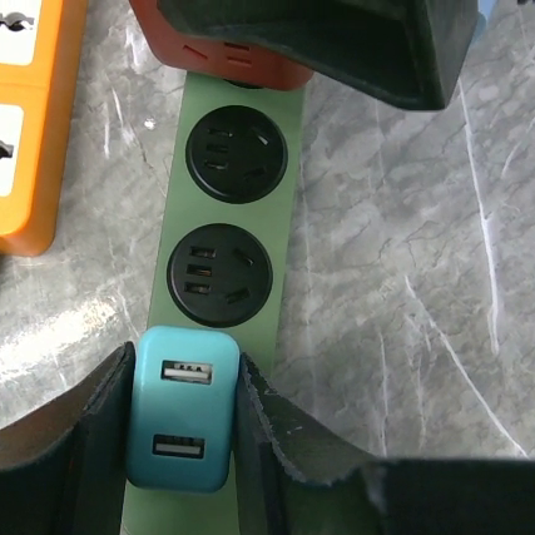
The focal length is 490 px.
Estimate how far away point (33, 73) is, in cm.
17.7
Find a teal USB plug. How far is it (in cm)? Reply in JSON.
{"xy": [186, 372], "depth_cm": 12.9}
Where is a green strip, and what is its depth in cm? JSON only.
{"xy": [199, 523], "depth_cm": 16.8}
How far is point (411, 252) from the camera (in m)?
0.21
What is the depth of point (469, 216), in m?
0.21
